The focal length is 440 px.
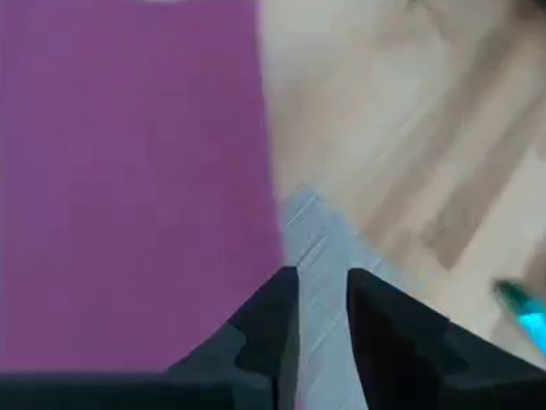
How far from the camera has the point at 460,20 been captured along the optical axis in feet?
0.920

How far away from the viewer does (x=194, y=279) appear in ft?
0.662

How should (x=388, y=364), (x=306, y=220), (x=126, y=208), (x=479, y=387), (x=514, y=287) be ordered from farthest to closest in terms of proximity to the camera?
(x=514, y=287) > (x=306, y=220) > (x=126, y=208) > (x=388, y=364) > (x=479, y=387)

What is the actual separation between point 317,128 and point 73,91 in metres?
0.119

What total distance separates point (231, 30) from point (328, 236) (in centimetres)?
11.7

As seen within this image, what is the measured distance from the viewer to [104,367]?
0.184 metres

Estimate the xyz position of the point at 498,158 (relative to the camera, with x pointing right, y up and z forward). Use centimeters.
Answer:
(14.5, 3.0, 27.6)

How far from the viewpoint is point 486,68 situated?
283 mm

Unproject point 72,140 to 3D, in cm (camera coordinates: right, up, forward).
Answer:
(-8.7, 2.8, 19.3)

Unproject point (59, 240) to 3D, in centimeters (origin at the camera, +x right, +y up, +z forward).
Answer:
(-9.0, -1.5, 18.6)

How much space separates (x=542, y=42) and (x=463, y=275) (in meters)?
0.185

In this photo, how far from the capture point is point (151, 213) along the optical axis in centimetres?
20.0

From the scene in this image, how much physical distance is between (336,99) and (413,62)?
0.061 meters

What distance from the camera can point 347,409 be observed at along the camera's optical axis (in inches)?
8.57

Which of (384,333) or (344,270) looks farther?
(344,270)

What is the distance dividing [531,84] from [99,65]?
0.275m

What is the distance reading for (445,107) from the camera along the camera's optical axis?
26.7 cm

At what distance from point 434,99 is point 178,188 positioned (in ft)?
0.542

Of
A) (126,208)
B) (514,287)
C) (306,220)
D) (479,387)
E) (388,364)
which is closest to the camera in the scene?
(479,387)

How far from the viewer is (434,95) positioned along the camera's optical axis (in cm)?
26.5

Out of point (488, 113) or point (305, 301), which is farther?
point (488, 113)

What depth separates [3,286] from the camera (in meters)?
0.177

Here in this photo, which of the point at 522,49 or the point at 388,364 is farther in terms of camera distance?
the point at 522,49
